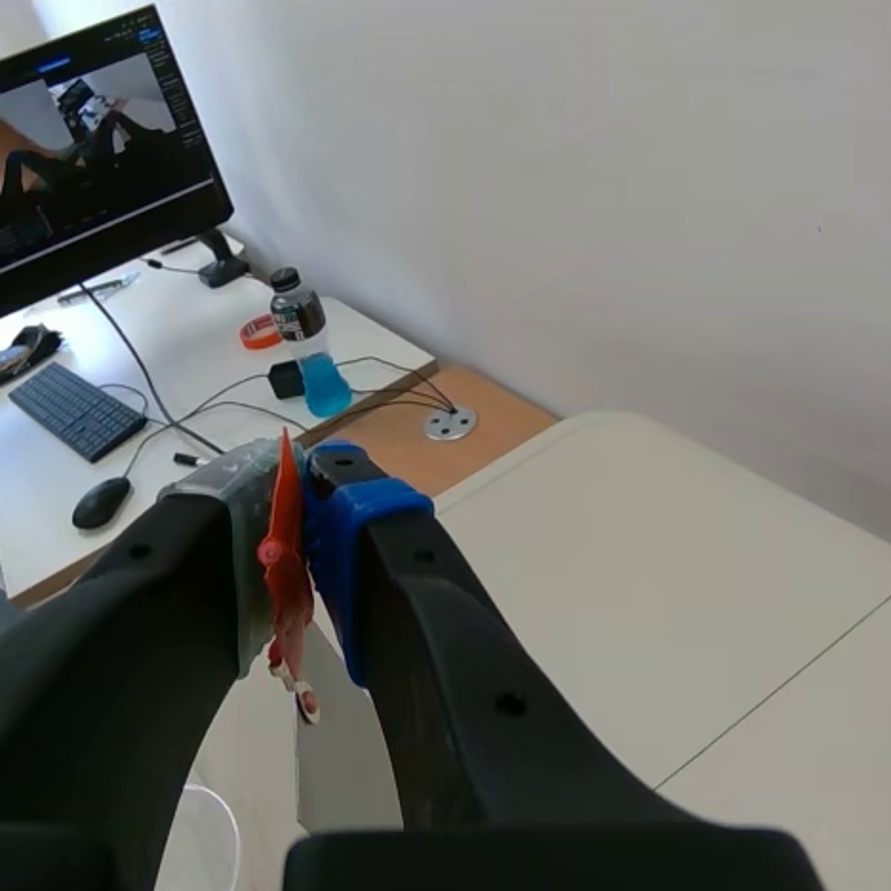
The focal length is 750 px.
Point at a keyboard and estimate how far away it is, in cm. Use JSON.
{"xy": [67, 404], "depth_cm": 133.6}
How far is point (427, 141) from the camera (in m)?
0.935
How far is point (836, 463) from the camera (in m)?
0.650
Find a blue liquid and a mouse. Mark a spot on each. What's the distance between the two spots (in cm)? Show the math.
Blue liquid: at (330, 395), depth ≈ 111.2 cm
Mouse: at (101, 503), depth ≈ 105.9 cm
Difference in the image plane ≈ 35.9 cm
Depth difference = 111.2 - 105.9 = 5.3 cm
Straight-line distance = √(difference in the image plane² + depth difference²) = √(35.9² + 5.3²) = 36.3 cm
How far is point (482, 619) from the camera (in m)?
0.079
